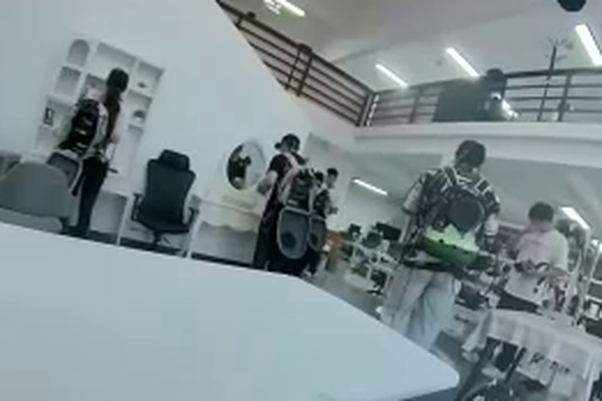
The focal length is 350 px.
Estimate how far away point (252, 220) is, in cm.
365.7
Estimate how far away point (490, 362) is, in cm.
171.2
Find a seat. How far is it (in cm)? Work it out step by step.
Location: (157, 208)
Opposite edges: (141, 193), (196, 213)
Span in the image = sqrt((196 - 141)^2 + (213 - 193)^2) = 59 px
True span: about 54.7 cm
Depth = focal length * true span / span in the image = 350 * 54.7 / 59 = 324.5 cm
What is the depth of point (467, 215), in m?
1.680
